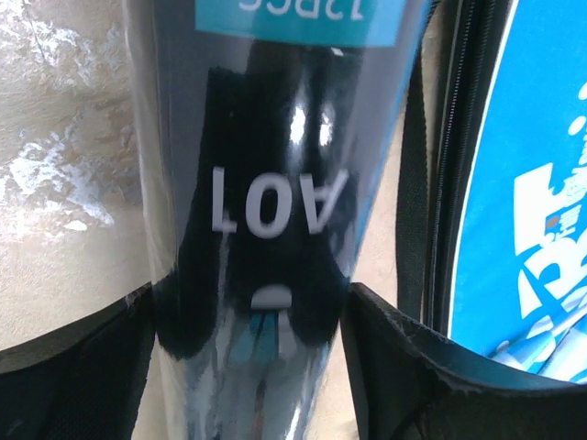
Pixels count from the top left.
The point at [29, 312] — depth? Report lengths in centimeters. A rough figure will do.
Approx. 18 cm.
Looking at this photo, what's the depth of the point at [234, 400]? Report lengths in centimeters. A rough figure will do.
Approx. 14 cm.
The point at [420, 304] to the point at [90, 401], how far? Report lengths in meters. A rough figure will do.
Approx. 0.25 m.
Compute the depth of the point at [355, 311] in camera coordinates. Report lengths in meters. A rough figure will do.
Approx. 0.14 m.
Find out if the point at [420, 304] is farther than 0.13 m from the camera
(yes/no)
Yes.
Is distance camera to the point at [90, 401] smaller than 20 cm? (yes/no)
Yes.
